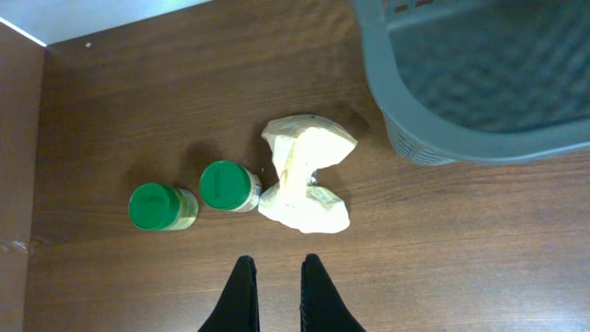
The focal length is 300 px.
**Question:** The container at 162,204, length end to end?
**Answer:** Approximately 96 mm

**Question:** For my lab report, what is the width of the container at 162,204?
**Answer:** Approximately 61 mm

**Question:** So how far away from us is the container at 162,204 in this picture?
**Answer:** Approximately 411 mm

